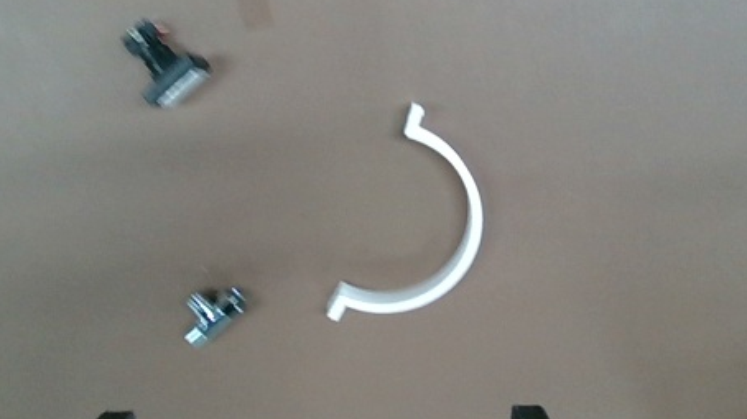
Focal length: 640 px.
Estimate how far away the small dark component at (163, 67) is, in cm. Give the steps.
Actual span ≈ 6.8 cm
Edges: (127, 32), (189, 93)
Apparent span = sqrt((189 - 127)^2 + (93 - 32)^2) = 87 px
Distance = focal length * actual span / apparent span = 640 * 6.8 / 87 = 50.0 cm
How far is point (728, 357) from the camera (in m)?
0.565
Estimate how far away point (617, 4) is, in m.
0.499
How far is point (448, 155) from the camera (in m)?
0.513
